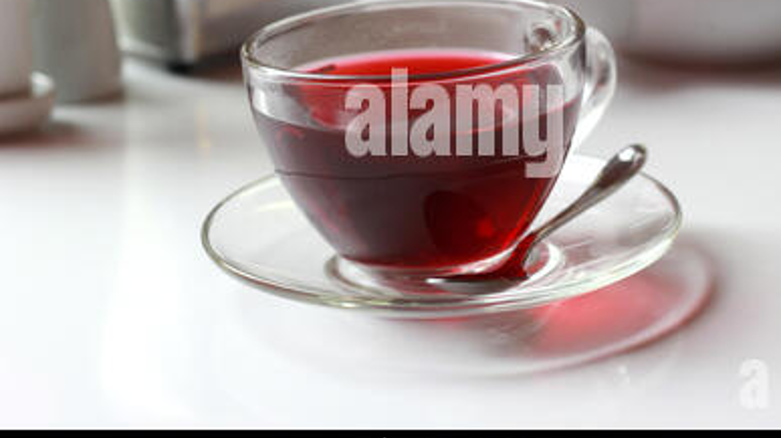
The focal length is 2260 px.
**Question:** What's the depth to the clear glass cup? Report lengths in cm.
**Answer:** 63.0cm

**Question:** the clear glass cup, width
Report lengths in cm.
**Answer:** 10.0cm

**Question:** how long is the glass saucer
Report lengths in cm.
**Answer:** 13.6cm

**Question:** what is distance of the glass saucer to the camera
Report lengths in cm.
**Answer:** 65.2cm

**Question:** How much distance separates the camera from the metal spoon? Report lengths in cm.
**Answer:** 67.4cm

